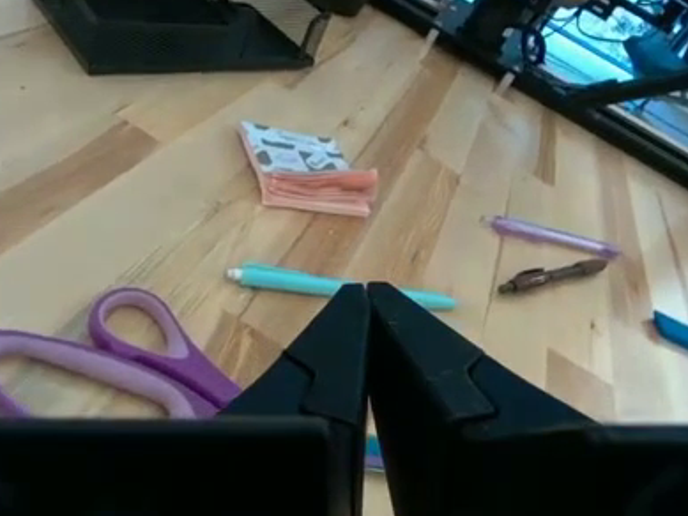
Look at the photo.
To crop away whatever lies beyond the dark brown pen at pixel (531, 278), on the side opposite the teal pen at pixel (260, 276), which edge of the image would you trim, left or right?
right
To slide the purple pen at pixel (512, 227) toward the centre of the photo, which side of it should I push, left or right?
right
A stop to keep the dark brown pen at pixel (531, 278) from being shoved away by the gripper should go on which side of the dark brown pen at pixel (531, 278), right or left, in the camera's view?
right
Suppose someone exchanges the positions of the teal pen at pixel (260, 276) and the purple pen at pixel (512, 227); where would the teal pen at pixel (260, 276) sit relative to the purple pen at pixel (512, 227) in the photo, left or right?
right
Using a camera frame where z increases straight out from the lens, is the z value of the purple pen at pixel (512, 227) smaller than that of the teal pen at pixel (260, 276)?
no
